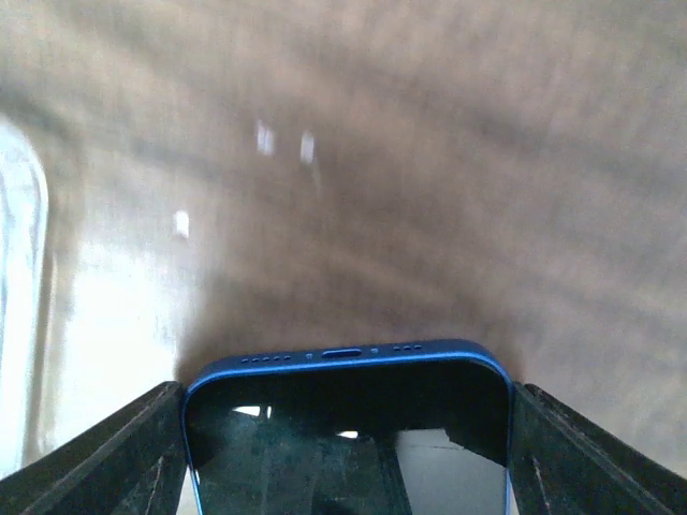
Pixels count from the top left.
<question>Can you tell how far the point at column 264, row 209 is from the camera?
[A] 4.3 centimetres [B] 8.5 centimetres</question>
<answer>[B] 8.5 centimetres</answer>
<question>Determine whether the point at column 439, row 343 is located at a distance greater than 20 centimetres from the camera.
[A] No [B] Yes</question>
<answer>[A] No</answer>
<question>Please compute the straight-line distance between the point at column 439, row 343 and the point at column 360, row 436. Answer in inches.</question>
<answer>1.0 inches</answer>
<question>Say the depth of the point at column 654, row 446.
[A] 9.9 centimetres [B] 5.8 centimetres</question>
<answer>[A] 9.9 centimetres</answer>
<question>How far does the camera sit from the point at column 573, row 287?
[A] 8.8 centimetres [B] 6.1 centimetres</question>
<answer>[A] 8.8 centimetres</answer>
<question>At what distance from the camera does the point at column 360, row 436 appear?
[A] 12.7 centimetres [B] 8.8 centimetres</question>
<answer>[B] 8.8 centimetres</answer>
